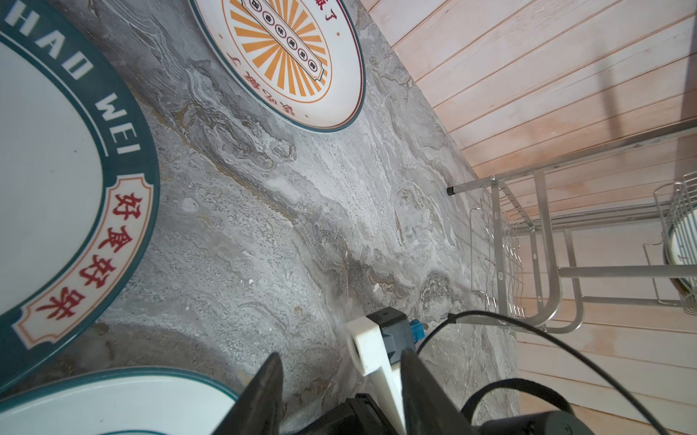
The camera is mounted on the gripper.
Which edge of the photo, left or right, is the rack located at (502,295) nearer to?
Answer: right
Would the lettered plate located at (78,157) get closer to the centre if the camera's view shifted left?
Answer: yes
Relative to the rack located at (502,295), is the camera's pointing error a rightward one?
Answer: no
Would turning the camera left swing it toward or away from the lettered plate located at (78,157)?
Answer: toward
